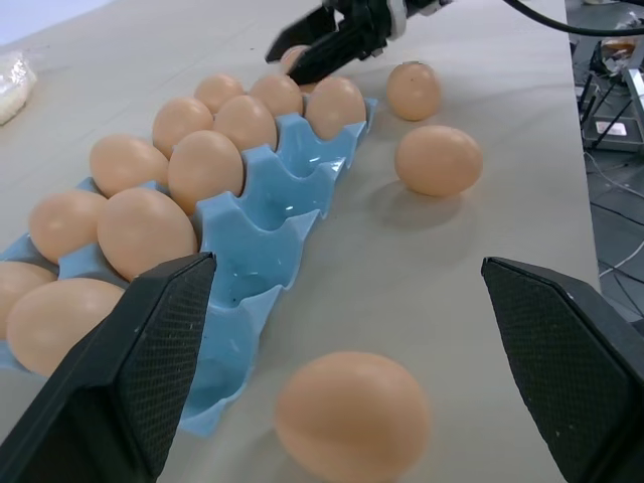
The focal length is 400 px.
From the lens, the loose egg @ [352, 412] is about 4.5 in away.
The estimated depth of pixel [98, 289] from the camera is 5.9 in.
In the comparison between pixel [197, 93] and pixel [485, 231], the closer to the camera is pixel [485, 231].
Relative to the camera, pixel [315, 51] sits at a depth of 11.7 in.
Of pixel [365, 260] and pixel [166, 451], the camera is farther from pixel [365, 260].
